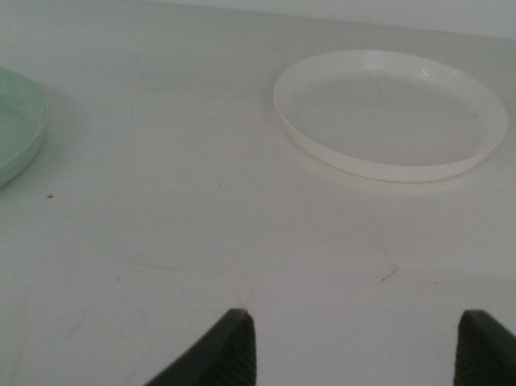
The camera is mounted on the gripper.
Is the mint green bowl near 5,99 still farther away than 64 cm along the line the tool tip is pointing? no
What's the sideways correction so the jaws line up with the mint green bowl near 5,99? left by 257 mm
